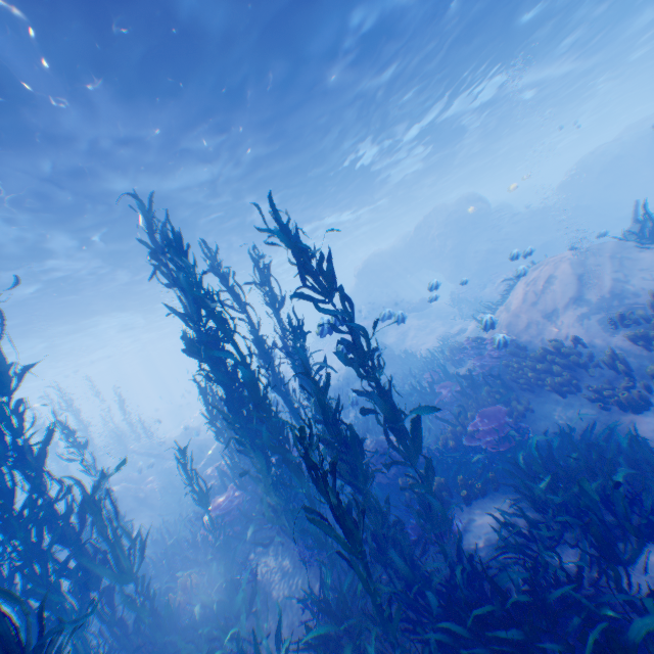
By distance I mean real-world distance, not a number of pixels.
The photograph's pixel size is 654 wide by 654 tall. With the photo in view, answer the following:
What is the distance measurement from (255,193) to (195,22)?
10.2 m

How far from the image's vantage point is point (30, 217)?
457 inches

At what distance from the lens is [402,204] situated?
37.6m

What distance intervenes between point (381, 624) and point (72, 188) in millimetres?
14594

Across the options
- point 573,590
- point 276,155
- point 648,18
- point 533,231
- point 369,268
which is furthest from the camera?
point 369,268

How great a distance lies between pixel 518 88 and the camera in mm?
19953

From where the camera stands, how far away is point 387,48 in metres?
11.4

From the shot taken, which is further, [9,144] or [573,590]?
[9,144]

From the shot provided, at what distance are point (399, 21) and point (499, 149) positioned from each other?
1102 inches

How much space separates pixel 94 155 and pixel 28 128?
1.92 m

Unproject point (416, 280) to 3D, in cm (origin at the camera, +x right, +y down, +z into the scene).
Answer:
(1064, -553, 3891)

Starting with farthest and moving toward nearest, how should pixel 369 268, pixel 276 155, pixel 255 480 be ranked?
pixel 369 268 > pixel 276 155 > pixel 255 480

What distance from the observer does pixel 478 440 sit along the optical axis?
29.3 feet

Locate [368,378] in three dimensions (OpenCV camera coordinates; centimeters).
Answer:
(73, 91, 574)

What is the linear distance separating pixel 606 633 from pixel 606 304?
8.50m

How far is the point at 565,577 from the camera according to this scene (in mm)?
4289

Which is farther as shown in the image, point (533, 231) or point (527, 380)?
point (533, 231)

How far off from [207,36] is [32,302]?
18371 mm

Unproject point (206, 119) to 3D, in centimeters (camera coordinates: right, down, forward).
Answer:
(-398, -689, 1083)

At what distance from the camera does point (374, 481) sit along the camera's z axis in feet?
29.2

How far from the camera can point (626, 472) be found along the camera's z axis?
577 centimetres

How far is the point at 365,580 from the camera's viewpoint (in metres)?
4.31

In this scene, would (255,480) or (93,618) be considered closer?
(255,480)
